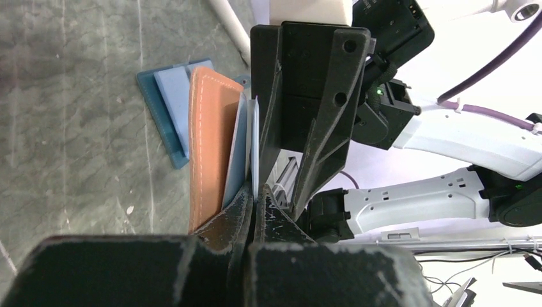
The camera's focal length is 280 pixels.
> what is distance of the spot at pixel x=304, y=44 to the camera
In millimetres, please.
182
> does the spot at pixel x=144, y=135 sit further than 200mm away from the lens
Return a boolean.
True
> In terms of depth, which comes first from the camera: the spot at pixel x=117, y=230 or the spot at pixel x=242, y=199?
spot at pixel x=242, y=199
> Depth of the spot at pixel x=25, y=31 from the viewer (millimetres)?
176
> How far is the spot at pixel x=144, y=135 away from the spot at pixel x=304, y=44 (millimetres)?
170
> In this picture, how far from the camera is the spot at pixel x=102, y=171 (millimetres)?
212
